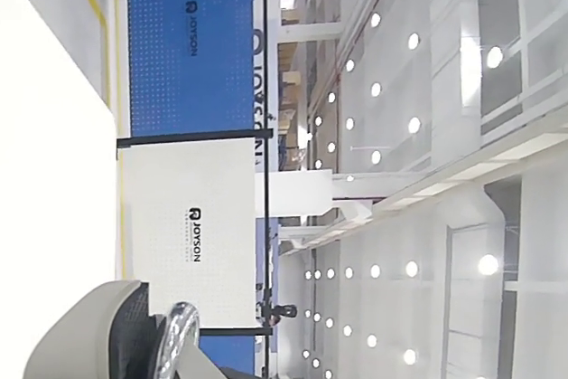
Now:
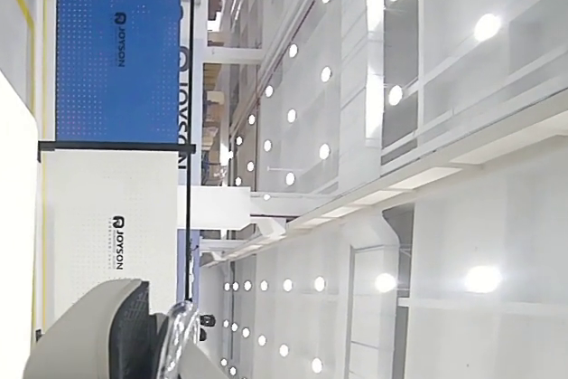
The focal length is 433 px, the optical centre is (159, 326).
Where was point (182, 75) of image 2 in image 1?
[256, 58]
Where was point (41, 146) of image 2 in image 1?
[119, 143]
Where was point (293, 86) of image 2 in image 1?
[376, 58]
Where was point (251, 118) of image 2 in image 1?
[331, 96]
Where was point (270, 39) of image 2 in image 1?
[349, 10]
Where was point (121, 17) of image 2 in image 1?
[192, 6]
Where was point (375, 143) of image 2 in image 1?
[473, 111]
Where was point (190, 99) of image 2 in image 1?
[265, 83]
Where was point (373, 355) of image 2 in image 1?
[475, 346]
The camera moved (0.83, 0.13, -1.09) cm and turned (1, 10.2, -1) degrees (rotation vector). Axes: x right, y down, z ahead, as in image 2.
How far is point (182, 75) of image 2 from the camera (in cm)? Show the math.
Same point in image 1: (256, 58)
Lens distortion: too large to triangulate
Depth ≈ 308.6 cm
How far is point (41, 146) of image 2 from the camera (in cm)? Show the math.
Same point in image 1: (119, 143)
Lens distortion: small
With the camera's turn undone = (119, 143) rotated by (-1, -10.2, 1) degrees = (43, 145)
Parallax in x = 43 - 41 = 2 px, too small to triangulate
Depth ≈ 299.6 cm
